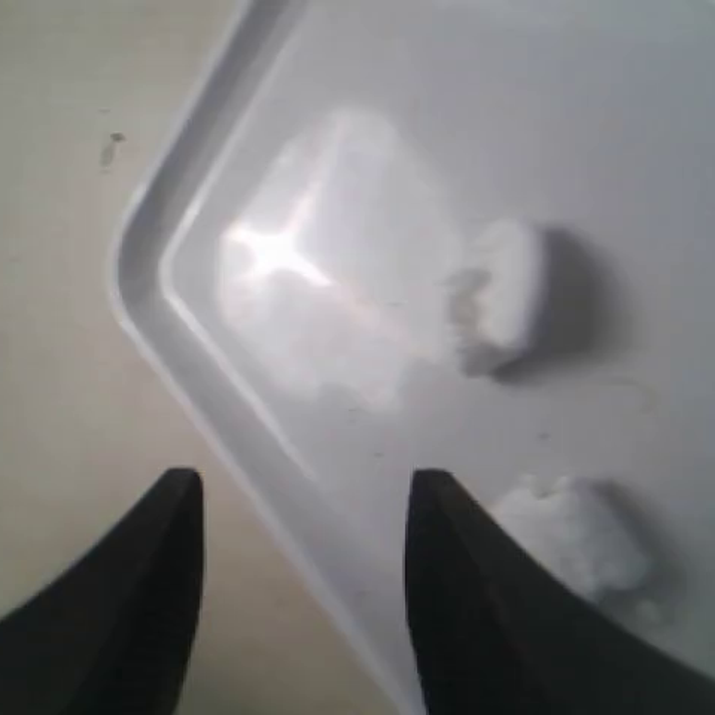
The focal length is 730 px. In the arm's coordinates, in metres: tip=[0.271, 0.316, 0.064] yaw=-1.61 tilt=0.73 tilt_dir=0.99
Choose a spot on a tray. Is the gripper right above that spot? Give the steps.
Tray: at (353, 137)
Going straight down, the gripper lands at: (491, 458)
Gap right in the picture ~ -0.043 m
Gap up in the picture ~ 0.085 m
Picture right, in the arm's axes = (cos(yaw), sin(yaw)) = (cos(-1.61), sin(-1.61)) = (-0.039, -0.999)
Picture up, in the arm's axes = (-sin(yaw), cos(yaw)) = (0.999, -0.039)
Move = gap right * picture right + gap up * picture up = -0.043 * (-0.039, -0.999) + 0.085 * (0.999, -0.039) = (0.087, 0.040) m
Target = tip + move = (0.271, 0.316) + (0.087, 0.040) = (0.358, 0.356) m
Distance to move = sqrt(0.087**2 + 0.040**2) = 0.096 m
Lined up (within 0.02 m)? 0.096 >= 0.02, so no
